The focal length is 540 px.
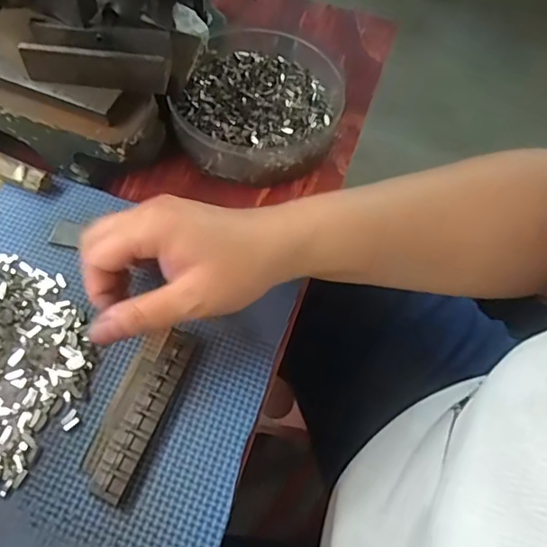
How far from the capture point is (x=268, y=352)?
1.153 ft

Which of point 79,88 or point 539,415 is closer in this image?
point 539,415

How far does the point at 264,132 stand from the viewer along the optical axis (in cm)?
41.3

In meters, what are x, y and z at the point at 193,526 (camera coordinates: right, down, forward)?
(-0.044, 0.134, 0.304)

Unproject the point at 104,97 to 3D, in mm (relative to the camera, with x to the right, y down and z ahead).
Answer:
(-108, -113, 328)

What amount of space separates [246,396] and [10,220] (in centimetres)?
20.8

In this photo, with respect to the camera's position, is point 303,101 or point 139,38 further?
point 303,101

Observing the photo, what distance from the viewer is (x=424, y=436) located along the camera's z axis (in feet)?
1.30

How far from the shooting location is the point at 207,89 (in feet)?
1.41

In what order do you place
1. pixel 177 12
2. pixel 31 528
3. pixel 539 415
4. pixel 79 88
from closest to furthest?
1. pixel 539 415
2. pixel 31 528
3. pixel 79 88
4. pixel 177 12

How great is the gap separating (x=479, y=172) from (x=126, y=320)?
0.803 ft

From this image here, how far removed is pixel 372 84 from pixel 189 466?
1.162ft

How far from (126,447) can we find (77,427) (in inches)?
1.36

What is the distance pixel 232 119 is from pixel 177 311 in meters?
0.19

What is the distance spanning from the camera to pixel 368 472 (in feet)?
1.31

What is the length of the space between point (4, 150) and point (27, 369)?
0.17m

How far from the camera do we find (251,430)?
0.33 meters

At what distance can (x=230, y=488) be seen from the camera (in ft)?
1.04

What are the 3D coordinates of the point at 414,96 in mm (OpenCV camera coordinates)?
(484, -615, 1856)

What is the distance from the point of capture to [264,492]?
105.1cm

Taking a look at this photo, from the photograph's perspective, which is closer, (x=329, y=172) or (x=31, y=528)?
(x=31, y=528)

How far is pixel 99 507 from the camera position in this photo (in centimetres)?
30.2

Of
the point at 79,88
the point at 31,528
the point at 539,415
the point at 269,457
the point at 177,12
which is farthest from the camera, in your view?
the point at 269,457
